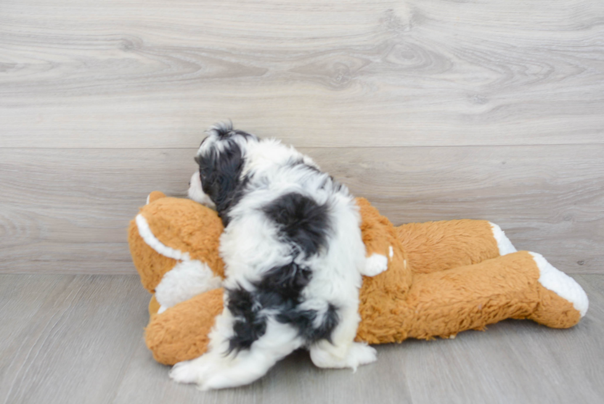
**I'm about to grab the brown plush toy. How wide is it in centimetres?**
20.2 centimetres.

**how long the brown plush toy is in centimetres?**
64.1 centimetres.

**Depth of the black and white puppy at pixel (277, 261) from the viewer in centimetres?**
79.0 centimetres.

